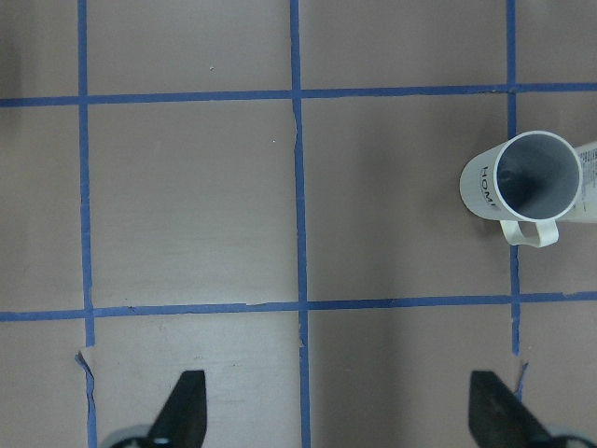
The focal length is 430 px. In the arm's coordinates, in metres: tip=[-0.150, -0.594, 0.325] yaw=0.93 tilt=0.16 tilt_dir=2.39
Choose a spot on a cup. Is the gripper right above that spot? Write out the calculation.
Cup: pixel (527, 179)
Spot straight below the gripper: (310, 290)
Gap right in the image: about 0.238 m
Gap up in the image: about 0.118 m
Image right, in the arm's axes = (cos(yaw), sin(yaw)) = (cos(0.93), sin(0.93)) = (0.598, 0.802)
Image up, in the arm's axes = (-sin(yaw), cos(yaw)) = (-0.802, 0.598)
Move = gap right * image right + gap up * image up = 0.238 * (0.598, 0.802) + 0.118 * (-0.802, 0.598) = (0.048, 0.261) m
Target = tip + move = (-0.150, -0.594) + (0.048, 0.261) = (-0.102, -0.333) m
Length of the move = sqrt(0.048^2 + 0.261^2) = 0.265 m
Lined up (within 0.02 m)? 0.265 >= 0.02, so no
